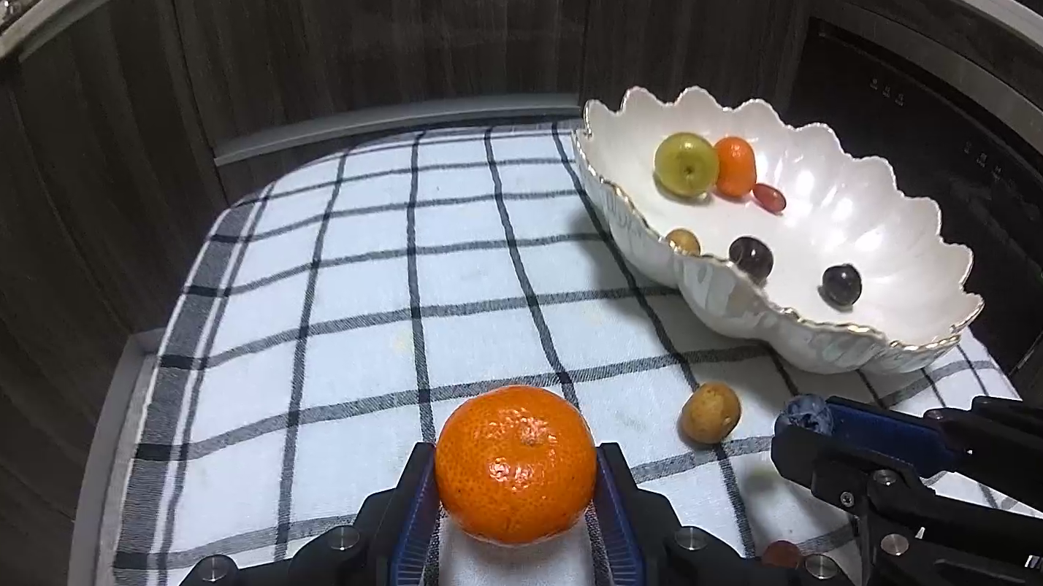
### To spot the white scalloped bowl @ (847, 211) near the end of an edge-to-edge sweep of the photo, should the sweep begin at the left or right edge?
left

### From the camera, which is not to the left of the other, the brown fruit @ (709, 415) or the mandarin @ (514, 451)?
the brown fruit

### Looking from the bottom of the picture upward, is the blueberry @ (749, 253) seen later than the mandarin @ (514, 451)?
yes

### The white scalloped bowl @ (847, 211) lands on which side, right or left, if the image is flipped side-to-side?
left

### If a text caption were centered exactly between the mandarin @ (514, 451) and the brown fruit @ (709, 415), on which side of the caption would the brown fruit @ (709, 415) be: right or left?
right

